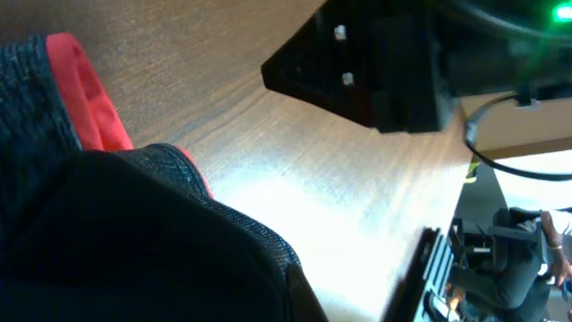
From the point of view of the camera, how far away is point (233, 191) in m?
0.285

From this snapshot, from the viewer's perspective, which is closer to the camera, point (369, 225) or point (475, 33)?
point (475, 33)

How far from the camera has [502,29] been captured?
0.125 meters

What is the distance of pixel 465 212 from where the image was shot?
2.260 metres

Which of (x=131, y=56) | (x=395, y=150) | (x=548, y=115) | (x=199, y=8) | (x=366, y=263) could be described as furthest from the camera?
(x=548, y=115)

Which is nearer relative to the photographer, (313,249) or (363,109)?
(363,109)

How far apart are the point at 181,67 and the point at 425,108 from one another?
0.661 ft

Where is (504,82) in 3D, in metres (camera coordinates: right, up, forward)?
(0.090, 0.032, 0.139)

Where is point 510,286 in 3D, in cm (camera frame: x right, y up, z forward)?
(125.3, -70.0, 187.9)

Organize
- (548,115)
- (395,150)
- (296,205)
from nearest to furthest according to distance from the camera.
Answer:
(296,205) < (395,150) < (548,115)

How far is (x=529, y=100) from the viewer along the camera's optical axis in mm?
143

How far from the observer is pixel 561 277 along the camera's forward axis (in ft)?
6.385

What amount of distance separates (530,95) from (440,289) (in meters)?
0.409

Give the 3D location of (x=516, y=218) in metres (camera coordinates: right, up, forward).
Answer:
(1.422, -0.358, 2.081)

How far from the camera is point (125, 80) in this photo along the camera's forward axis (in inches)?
9.25

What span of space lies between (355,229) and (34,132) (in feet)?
1.074

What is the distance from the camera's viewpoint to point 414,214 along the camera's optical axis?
508 mm

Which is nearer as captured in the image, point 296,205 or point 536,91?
point 536,91

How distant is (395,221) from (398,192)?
4.4 cm

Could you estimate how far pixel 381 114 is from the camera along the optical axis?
14.6 cm

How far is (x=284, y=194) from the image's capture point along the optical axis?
0.327m

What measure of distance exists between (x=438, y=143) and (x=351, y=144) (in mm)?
277

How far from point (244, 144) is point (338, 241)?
15.8 cm
